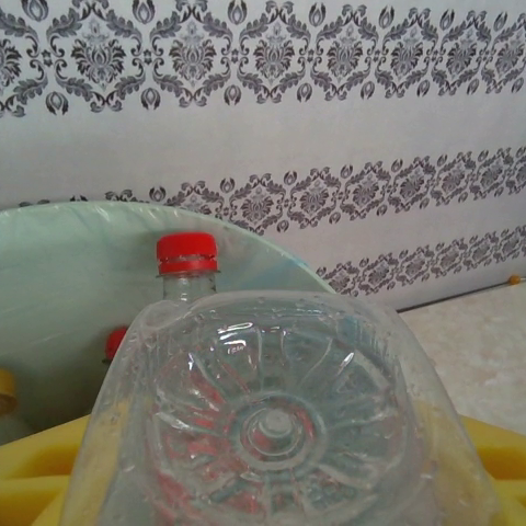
Query: Distance of the red cap located at 185,251 from the gripper fingertips? A rough figure will do.
Result: 13 centimetres
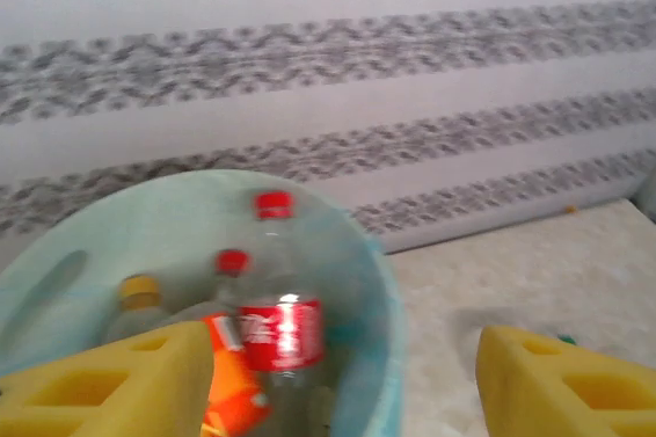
Query: Distance of the red cap located at 272,204 from the gripper fingertips? A rough figure will do.
Result: 27 centimetres
